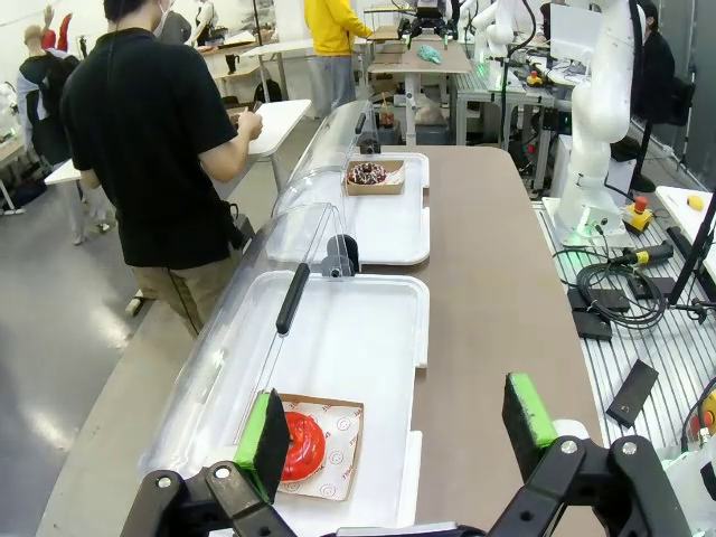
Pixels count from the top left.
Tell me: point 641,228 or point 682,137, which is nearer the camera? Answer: point 641,228
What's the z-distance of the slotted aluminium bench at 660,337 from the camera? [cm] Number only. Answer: 70.3
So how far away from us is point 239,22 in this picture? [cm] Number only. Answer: 363.6
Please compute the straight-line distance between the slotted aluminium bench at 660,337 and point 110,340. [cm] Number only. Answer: 228.0
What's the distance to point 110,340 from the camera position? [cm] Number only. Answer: 184.8
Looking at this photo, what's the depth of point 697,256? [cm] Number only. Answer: 57.9
